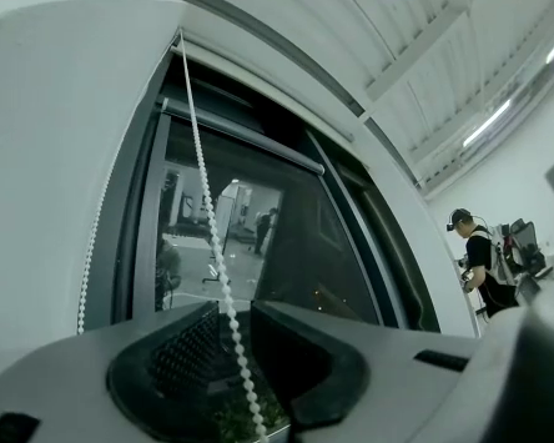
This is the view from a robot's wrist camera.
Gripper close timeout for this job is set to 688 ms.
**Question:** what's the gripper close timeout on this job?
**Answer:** The gripper close timeout is 688 ms.

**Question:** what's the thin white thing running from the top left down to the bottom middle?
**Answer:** It's a beaded pull chain, like the ones used on roller blinds.

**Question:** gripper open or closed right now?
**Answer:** Looks open, with a gap between the jaws.

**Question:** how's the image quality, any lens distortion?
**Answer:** There's strong wide-angle distortion, with straight edges bowing into curves.

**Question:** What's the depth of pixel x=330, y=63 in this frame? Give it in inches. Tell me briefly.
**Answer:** 41.1 inches or so.

